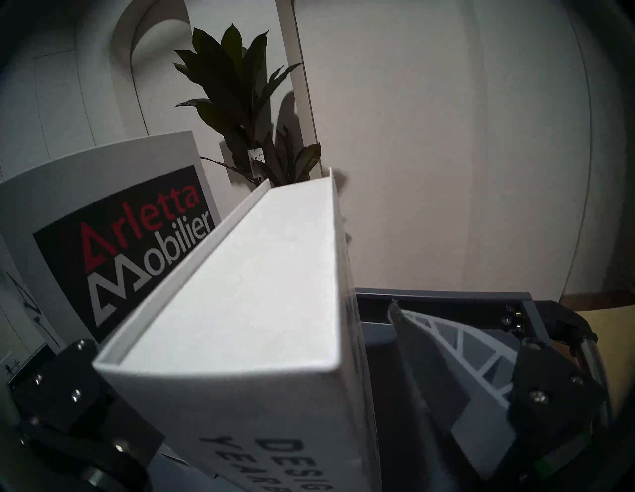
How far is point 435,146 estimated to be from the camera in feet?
3.65

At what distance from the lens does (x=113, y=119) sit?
143.3 cm

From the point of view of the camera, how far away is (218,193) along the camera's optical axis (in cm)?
165.5

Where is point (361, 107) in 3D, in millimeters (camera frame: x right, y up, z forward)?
(249, 678, 1149)

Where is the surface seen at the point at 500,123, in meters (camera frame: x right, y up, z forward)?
(0.756, 0.482, 0.827)

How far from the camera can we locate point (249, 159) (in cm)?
105.1

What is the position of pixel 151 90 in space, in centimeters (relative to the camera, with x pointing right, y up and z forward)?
(-110.6, 106.9, 145.3)

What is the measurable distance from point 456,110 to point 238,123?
99.0 cm

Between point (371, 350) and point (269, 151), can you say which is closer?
point (371, 350)

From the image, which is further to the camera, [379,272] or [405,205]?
[379,272]

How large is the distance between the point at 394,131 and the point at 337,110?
30.7cm

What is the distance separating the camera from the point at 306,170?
114.2 centimetres

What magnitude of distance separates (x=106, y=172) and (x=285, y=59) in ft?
3.78

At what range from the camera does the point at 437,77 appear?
0.97m

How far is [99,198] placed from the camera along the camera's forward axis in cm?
12.2

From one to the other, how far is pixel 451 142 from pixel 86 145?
2.45 meters

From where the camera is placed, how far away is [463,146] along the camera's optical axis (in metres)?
1.06

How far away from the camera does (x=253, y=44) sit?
780 millimetres

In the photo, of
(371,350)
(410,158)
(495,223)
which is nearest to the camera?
(371,350)

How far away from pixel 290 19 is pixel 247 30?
0.21m

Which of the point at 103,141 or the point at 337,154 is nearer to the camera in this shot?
the point at 337,154

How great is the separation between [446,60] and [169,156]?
127.1 centimetres

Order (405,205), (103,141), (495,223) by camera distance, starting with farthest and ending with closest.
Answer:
(103,141), (405,205), (495,223)
